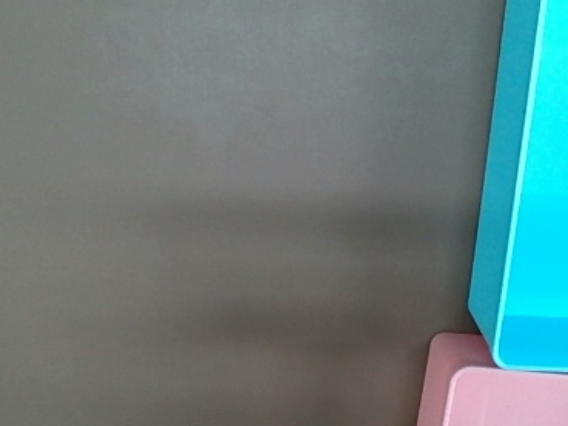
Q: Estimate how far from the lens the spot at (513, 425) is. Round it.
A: 56cm
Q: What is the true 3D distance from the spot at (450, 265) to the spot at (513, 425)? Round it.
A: 18cm
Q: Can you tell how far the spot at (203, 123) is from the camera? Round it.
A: 52cm
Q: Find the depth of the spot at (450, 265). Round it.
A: 54cm
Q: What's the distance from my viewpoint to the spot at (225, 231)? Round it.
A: 53cm
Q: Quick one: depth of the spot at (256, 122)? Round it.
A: 52cm
